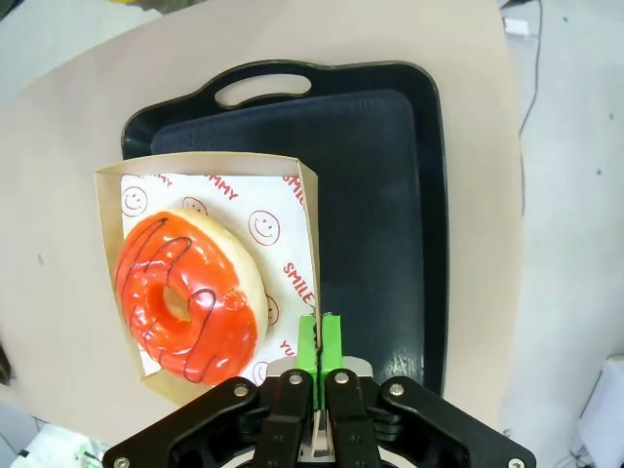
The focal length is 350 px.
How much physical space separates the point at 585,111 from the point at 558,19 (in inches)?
14.38

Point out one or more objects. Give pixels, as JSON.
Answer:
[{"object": "paper-lined cardboard box", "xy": [296, 230]}, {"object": "red-glazed donut", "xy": [184, 296]}]

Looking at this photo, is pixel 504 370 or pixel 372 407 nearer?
pixel 372 407

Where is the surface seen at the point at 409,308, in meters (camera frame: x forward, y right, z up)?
(0.331, 0.093, -0.064)

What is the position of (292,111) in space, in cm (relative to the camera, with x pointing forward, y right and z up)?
(29.3, -1.8, 11.4)

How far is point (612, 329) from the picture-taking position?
119.7 cm

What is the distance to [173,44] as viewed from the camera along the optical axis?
29.1 cm

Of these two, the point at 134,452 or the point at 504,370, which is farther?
the point at 504,370

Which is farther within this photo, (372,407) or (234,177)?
(234,177)

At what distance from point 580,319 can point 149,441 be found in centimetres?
169.9

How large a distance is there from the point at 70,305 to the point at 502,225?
21.08 inches

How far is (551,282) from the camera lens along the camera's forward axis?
1.201m

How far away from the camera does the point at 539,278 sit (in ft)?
3.957

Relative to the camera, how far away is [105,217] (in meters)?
0.195

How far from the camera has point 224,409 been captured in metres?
0.088

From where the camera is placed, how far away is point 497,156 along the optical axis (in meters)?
0.280

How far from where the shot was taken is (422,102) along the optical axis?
0.869ft

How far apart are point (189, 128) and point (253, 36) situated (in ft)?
0.344
